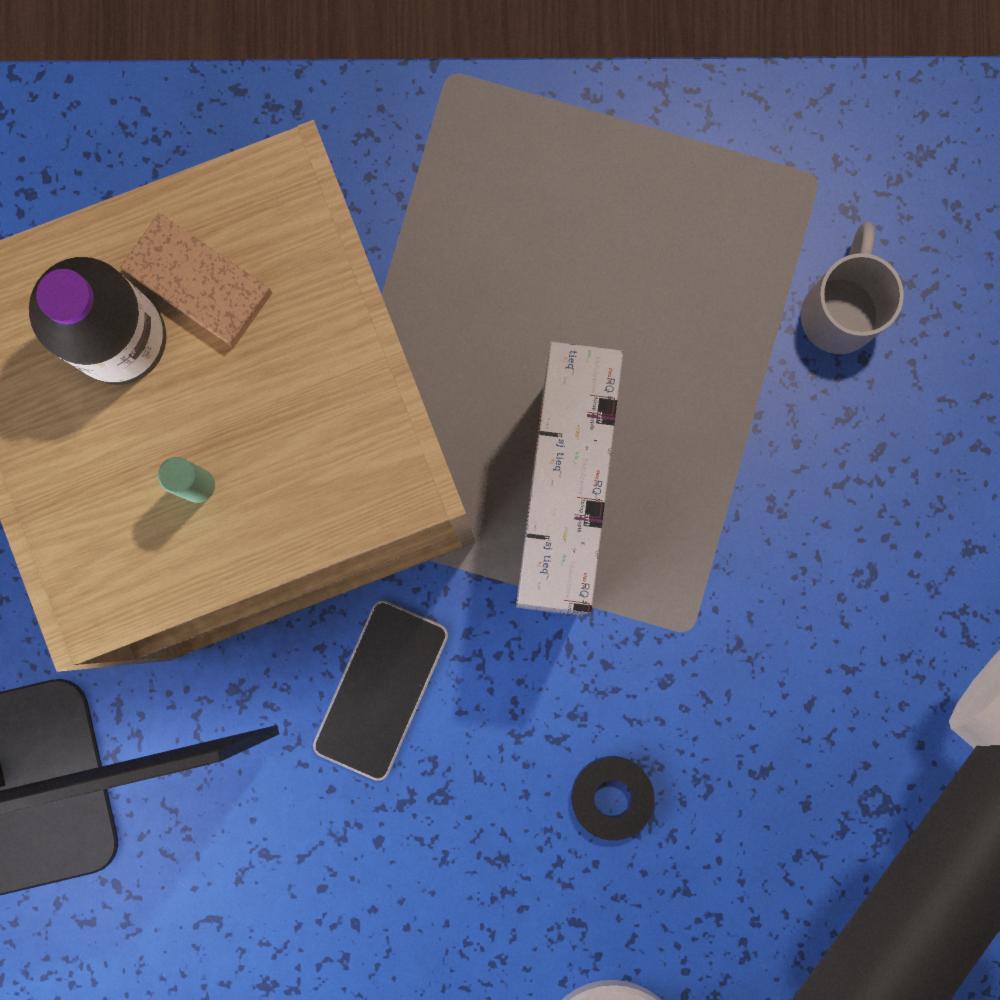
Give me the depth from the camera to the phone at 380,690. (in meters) about 1.74m
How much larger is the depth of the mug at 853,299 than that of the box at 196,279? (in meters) about 0.46m
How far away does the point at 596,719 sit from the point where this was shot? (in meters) about 1.74m
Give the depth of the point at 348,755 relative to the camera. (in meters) about 1.74m
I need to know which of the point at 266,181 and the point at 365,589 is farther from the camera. the point at 365,589
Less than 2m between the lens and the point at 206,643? yes
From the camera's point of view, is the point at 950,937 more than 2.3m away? no
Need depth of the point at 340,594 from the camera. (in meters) about 1.75m
